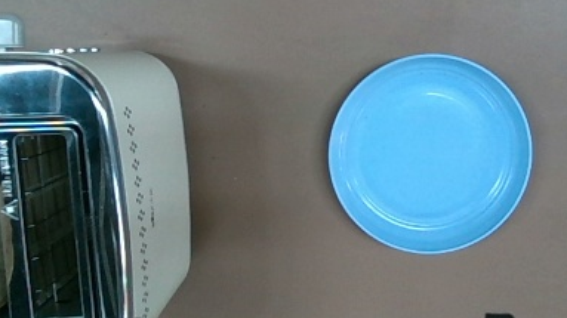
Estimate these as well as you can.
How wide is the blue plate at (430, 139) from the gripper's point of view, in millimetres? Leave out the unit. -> 199
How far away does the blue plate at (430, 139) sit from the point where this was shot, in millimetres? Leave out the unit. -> 571
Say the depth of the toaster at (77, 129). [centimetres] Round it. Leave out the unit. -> 39
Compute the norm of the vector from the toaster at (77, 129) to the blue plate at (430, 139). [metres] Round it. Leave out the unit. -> 0.32
